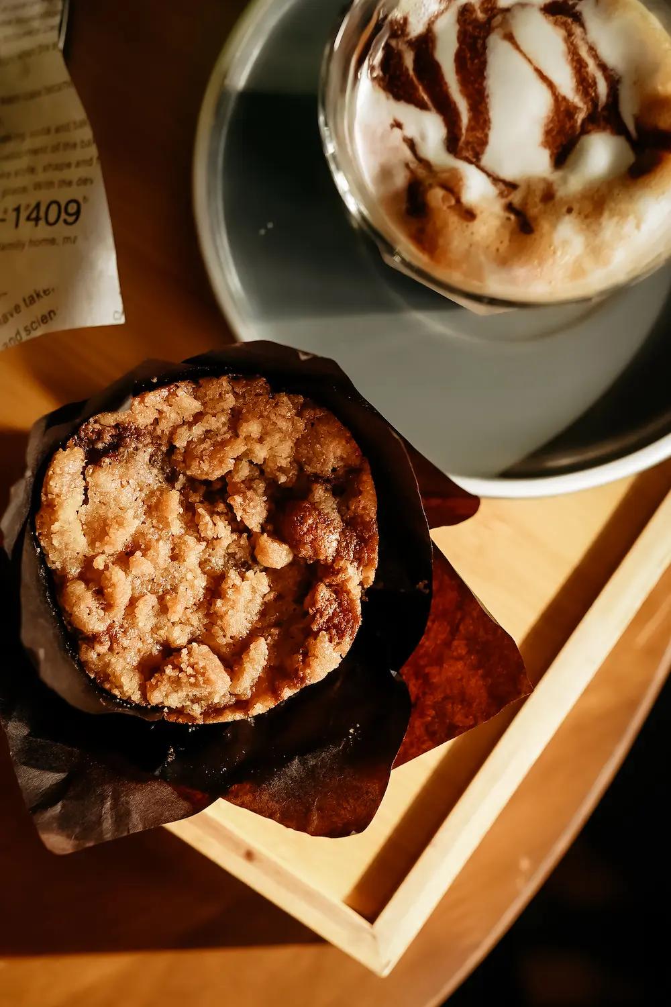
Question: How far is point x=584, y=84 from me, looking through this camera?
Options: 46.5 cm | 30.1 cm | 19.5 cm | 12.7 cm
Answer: 30.1 cm

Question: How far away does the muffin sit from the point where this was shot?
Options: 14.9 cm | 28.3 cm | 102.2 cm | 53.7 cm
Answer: 28.3 cm

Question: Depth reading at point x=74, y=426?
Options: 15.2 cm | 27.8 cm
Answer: 27.8 cm

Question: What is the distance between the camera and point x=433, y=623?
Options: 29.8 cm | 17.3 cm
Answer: 29.8 cm

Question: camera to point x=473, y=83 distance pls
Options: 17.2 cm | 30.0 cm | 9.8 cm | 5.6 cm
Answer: 30.0 cm

